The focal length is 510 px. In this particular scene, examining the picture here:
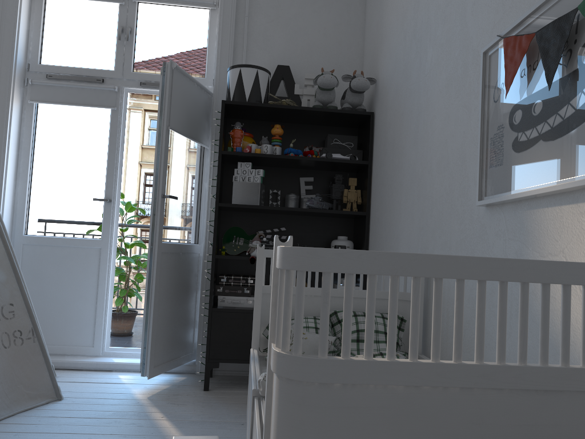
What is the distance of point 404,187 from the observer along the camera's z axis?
2.38 meters

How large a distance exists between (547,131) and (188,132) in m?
2.30

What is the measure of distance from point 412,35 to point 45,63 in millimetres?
2448

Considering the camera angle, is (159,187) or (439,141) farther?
(159,187)

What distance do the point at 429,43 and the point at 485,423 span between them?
183cm

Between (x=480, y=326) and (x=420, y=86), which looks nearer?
(x=480, y=326)

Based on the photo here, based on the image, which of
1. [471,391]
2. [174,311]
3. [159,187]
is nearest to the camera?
[471,391]

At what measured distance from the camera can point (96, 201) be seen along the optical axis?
3.39 meters

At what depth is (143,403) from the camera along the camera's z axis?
2.58m

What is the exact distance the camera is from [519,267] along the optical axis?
2.28 feet

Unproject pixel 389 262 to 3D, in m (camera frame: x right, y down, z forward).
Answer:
(0.13, 0.05, 0.68)

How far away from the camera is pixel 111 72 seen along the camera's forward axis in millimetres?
3431

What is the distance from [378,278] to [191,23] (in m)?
2.19

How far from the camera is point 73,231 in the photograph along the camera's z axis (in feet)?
11.0

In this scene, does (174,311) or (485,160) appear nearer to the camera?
(485,160)

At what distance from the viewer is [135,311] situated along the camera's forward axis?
442 centimetres

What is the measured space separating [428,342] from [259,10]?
251cm

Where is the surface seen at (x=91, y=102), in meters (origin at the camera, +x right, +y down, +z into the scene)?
(-1.35, -0.81, 3.40)

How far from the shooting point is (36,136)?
11.1ft

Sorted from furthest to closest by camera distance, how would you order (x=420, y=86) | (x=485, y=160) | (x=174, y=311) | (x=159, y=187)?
(x=174, y=311), (x=159, y=187), (x=420, y=86), (x=485, y=160)

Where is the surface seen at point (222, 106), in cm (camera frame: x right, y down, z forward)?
(-41, -69, 297)

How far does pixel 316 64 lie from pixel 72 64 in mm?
1646

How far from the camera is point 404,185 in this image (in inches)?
93.9
